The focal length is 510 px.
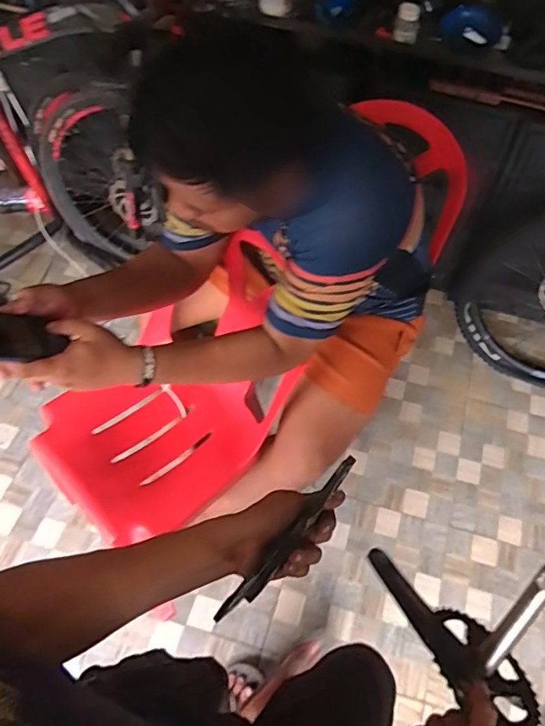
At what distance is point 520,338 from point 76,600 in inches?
58.95

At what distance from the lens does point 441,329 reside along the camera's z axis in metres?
1.68

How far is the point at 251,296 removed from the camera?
3.635ft

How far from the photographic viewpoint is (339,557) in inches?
55.86

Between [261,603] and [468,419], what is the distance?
0.78 m

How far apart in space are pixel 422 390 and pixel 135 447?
2.948ft

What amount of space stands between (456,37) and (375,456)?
3.711 feet

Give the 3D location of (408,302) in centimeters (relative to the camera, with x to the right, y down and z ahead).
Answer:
(30.1, -13.7, 106.2)

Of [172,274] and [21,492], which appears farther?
[21,492]

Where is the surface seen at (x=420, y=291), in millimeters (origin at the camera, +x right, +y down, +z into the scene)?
(343, -167, 1103)

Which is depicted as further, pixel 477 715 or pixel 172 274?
pixel 172 274

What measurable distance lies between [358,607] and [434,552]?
0.24 m

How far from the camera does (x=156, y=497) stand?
1.08 meters

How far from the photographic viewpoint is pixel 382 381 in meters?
1.04

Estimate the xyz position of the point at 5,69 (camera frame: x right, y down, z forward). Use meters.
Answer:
(-0.791, -0.900, 1.576)

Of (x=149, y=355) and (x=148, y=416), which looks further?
(x=148, y=416)

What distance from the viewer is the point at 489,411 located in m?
1.55

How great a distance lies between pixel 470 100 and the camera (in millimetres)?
1105

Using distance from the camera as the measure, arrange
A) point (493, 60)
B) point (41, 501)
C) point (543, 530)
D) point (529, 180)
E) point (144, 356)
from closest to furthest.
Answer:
point (144, 356)
point (493, 60)
point (529, 180)
point (543, 530)
point (41, 501)

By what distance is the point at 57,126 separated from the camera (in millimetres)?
1463

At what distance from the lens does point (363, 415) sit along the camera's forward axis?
1038mm

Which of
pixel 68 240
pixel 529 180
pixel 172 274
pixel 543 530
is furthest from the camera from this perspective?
pixel 68 240

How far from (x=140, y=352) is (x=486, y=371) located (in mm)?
1215
